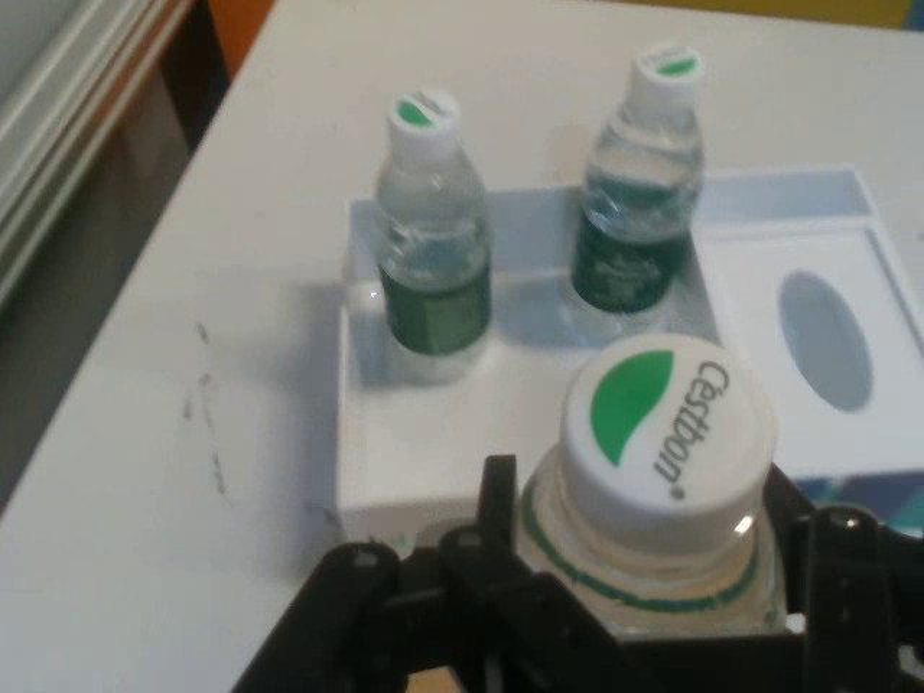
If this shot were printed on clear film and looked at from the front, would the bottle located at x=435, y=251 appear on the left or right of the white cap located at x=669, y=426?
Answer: left
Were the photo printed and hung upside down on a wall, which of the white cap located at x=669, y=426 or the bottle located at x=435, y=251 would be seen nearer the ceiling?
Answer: the white cap
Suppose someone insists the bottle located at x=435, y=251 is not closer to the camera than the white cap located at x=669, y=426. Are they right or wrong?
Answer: right
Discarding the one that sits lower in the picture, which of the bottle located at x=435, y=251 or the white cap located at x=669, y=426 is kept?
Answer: the bottle
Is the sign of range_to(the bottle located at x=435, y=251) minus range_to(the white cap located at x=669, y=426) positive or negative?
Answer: positive
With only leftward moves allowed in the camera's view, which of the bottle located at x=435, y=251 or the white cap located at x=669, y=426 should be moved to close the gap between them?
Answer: the white cap
